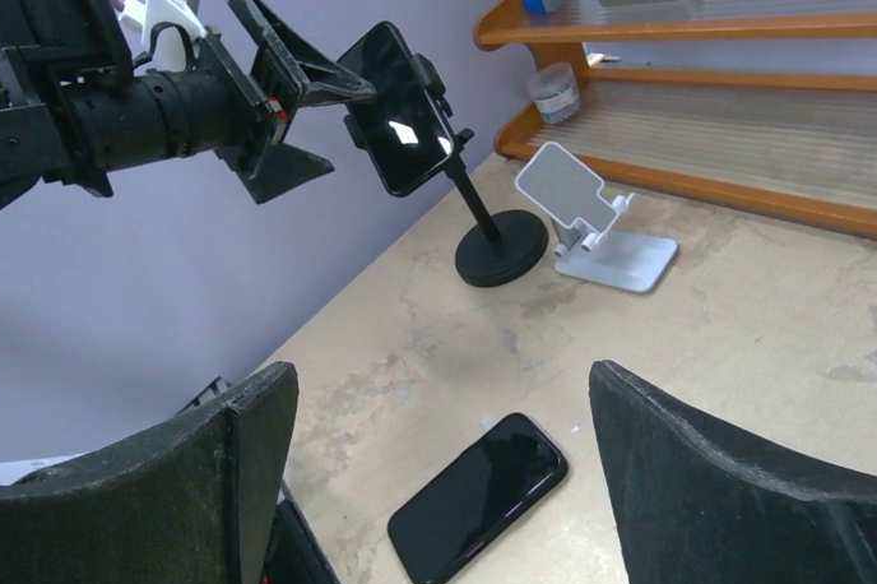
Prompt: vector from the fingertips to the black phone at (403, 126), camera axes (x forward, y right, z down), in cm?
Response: (32.5, -3.7, -17.7)

